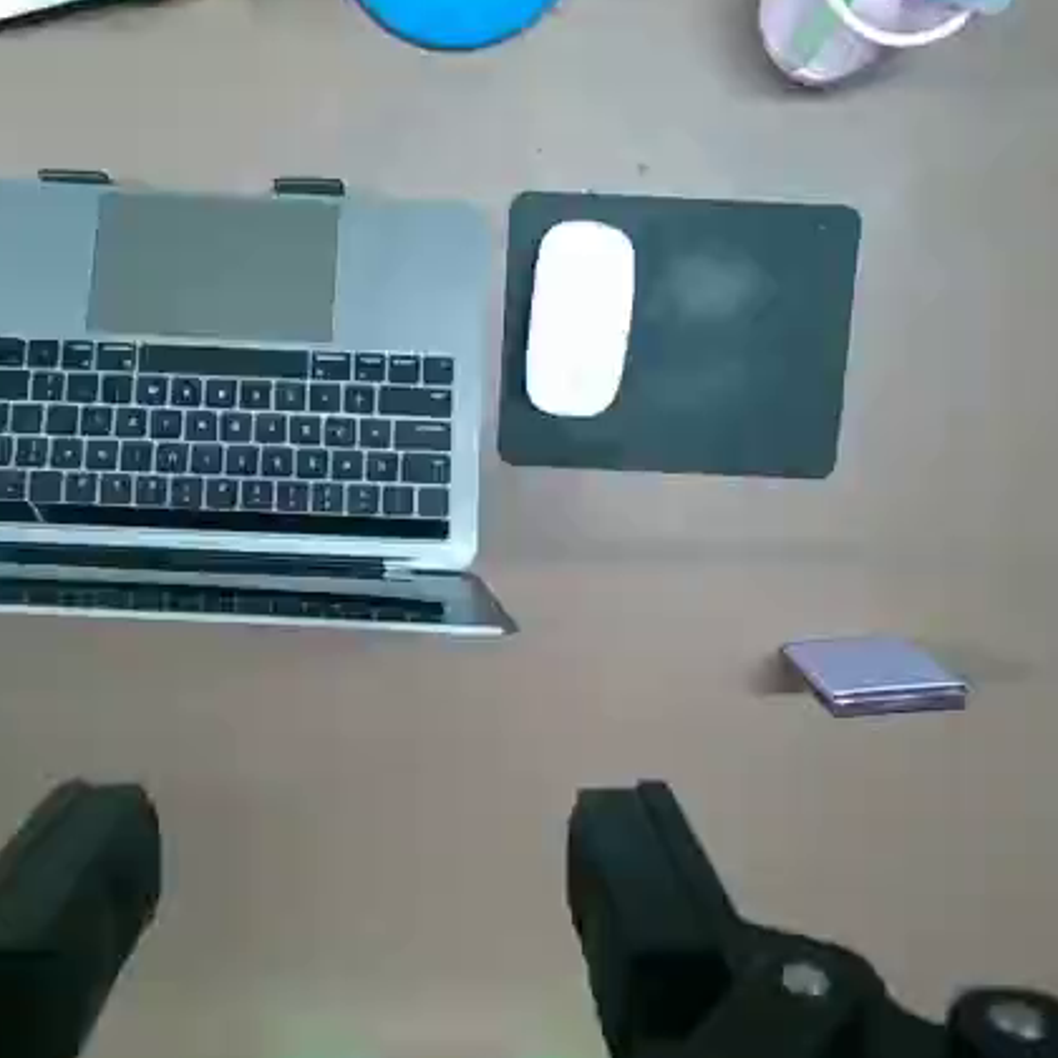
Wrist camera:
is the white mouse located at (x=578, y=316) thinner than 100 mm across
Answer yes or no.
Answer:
Yes
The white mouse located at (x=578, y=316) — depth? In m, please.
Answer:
0.562 m
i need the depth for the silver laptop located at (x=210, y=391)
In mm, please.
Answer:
530 mm
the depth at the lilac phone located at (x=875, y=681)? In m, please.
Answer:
0.549 m
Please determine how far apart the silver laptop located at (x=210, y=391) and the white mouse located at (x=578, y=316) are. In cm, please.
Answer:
21.3 cm
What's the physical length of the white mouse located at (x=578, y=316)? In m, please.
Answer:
0.113 m
